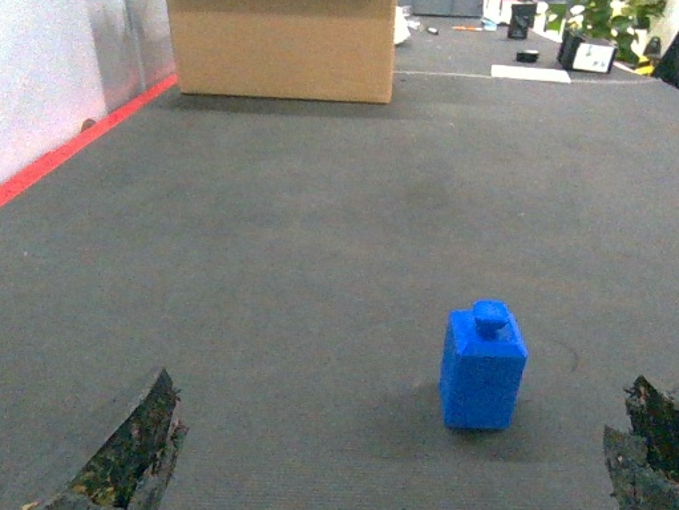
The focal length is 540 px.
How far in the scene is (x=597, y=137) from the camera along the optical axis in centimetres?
99.2

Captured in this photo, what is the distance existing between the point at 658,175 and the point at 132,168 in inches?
31.47

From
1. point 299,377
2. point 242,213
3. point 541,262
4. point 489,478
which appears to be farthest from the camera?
point 242,213

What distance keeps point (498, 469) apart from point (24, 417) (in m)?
0.32

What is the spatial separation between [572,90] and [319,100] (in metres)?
0.64

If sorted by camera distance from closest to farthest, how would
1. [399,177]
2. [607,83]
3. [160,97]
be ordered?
[399,177], [160,97], [607,83]

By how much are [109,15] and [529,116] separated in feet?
2.76

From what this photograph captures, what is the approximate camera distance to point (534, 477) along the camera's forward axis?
0.33 meters

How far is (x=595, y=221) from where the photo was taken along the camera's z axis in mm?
670

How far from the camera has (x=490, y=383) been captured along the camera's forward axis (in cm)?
34.1

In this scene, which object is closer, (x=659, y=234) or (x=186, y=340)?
(x=186, y=340)

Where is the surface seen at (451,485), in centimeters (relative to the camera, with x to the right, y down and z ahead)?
(7.0, 14.5, 32.8)

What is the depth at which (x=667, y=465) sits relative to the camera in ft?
0.27

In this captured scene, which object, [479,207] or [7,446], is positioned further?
[479,207]

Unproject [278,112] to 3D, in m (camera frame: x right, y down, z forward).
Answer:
(-0.118, -0.278, 1.065)

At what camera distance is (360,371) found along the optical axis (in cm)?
41.7

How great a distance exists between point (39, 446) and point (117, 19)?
0.96 m

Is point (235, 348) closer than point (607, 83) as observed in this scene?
Yes

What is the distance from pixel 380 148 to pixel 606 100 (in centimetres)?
69.4

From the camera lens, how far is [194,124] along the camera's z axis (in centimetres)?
99.2

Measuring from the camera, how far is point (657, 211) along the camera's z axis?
70.1 cm

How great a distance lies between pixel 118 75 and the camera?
109.1 centimetres

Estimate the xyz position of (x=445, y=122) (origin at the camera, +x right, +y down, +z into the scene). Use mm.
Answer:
(206, -255, 1041)
